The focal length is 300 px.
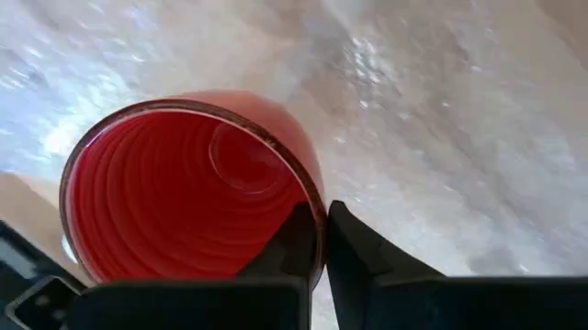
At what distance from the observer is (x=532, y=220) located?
0.705ft

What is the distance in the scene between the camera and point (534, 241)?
221mm

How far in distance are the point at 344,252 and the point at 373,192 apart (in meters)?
0.150

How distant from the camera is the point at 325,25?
183 millimetres

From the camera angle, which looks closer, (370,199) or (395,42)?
(395,42)

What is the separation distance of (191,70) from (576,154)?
264 mm

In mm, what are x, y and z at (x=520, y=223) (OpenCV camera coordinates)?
(167, 42, 216)

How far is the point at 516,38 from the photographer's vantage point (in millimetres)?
177

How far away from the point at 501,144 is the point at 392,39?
4.03 inches

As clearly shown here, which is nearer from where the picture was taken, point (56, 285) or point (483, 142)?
point (483, 142)

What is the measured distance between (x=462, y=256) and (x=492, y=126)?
0.335 ft

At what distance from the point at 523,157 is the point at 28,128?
14.19 inches

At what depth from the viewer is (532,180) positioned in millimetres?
205

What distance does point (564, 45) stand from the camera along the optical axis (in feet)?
0.578

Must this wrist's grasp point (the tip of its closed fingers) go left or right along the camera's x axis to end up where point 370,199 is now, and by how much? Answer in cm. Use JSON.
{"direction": "right", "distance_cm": 4.7}

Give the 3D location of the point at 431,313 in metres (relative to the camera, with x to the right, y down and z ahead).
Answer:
(0.018, 0.019, 0.039)

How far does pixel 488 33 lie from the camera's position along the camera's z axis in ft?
0.582

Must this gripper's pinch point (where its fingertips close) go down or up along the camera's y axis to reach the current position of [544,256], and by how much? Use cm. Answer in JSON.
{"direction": "down", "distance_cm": 5.0}

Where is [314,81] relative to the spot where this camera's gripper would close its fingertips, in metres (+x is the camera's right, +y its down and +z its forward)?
(0.004, -0.074, 0.086)

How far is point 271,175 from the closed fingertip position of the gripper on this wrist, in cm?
6.8

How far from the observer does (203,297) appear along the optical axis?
0.034m

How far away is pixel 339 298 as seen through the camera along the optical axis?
84 mm

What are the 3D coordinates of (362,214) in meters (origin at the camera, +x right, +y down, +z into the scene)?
(0.052, 0.036, 0.225)

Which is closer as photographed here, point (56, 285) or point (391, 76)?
point (391, 76)
